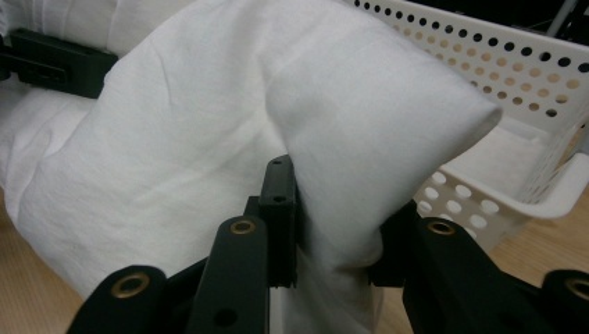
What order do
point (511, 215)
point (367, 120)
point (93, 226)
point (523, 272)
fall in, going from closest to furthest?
point (367, 120) → point (93, 226) → point (511, 215) → point (523, 272)

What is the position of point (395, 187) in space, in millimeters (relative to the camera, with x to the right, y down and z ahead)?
(25, 5, 73)

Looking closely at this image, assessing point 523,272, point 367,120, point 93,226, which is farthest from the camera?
point 523,272

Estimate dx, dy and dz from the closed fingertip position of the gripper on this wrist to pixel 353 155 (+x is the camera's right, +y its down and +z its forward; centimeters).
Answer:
(0.7, -1.0, -3.3)

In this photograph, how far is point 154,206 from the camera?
11.7cm

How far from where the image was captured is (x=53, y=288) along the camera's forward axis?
0.20m

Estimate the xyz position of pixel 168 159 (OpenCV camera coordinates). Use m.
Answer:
(-0.051, -0.003, 0.123)

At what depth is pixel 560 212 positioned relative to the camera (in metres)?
0.15

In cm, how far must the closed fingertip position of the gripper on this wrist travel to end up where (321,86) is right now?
3.8

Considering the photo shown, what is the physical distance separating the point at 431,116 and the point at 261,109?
0.07m

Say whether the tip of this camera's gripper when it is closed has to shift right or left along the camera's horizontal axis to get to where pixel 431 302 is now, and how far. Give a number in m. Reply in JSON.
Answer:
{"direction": "right", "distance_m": 0.021}

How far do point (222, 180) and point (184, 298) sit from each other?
62 mm

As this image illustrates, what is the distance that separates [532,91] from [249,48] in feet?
0.99

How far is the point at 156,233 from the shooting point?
4.46 inches

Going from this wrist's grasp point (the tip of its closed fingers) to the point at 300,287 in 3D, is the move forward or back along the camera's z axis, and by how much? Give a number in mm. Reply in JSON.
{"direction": "back", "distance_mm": 22}

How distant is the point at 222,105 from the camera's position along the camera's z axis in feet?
0.39

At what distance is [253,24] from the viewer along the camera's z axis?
0.12m

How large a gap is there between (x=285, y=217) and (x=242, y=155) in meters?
0.05

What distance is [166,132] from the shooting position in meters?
0.12

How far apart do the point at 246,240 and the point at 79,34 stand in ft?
0.46

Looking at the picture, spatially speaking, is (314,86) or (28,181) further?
(28,181)

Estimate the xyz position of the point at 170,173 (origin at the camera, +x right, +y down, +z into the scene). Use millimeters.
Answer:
(-50, 3, 122)

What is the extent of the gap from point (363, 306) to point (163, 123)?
0.10m

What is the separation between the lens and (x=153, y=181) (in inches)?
4.73

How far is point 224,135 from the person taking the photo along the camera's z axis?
0.12 meters

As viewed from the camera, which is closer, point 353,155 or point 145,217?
point 353,155

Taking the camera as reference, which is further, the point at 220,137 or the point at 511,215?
the point at 511,215
